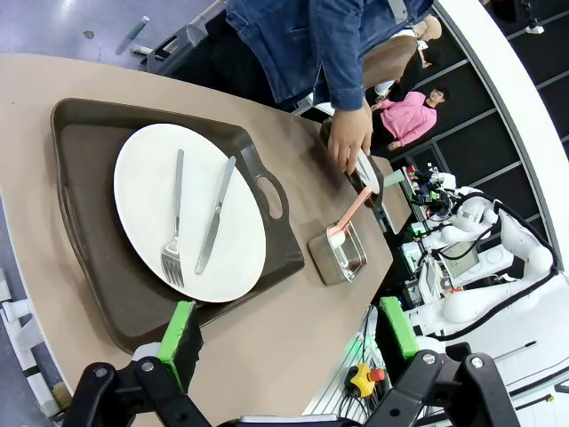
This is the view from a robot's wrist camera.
In this picture, how far from the camera is the surface at <282, 71>? Roughly is fine. Spell it out.
=> seventy-eight centimetres
From where the camera sits, does the surface at <122, 380> lie nearer than the surface at <495, 165>? (Y/N)
=> Y
Depth ordering question: the surface at <96, 94> in front of the surface at <280, 391> relative to the camera? (Y/N)
=> Y
Estimate depth: the surface at <63, 398>. Roughly is fine. Spell it out.
=> seventy-six centimetres
Does the surface at <446, 149> sit beyond the 680 centimetres mark from the camera? (Y/N)
=> N
The surface at <96, 94> to the surface at <446, 149>, how far? Roughly is fine. Spell it out.
=> four hundred sixty-six centimetres
Any idea how far the surface at <495, 165> is from the surface at <122, 380>? Roughly is fine. Spell it out.
=> four hundred eighty-five centimetres
What distance separates the surface at <63, 398> from the surface at <282, 71>? Roughly is fine. Spell it out.
=> one hundred twenty centimetres
